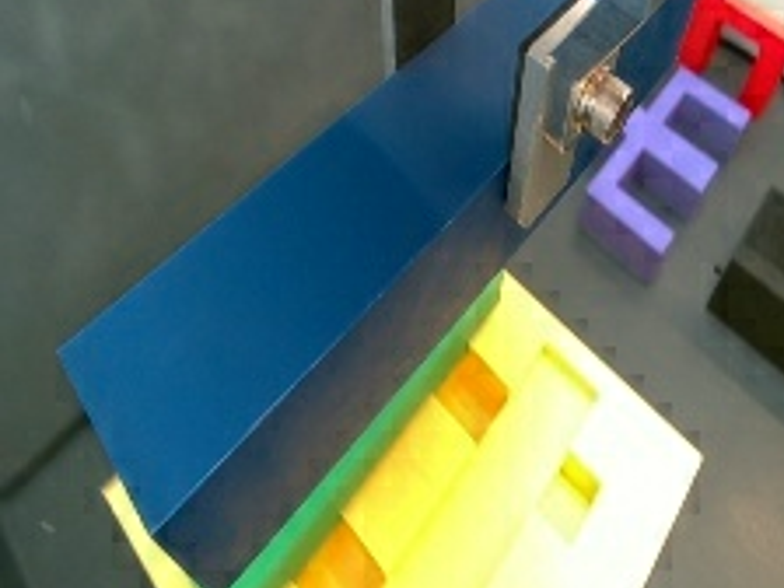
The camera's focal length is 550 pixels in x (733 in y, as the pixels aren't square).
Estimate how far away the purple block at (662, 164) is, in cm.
44.2
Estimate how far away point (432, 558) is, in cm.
28.1
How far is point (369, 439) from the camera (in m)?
0.273
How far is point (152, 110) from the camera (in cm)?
37.5
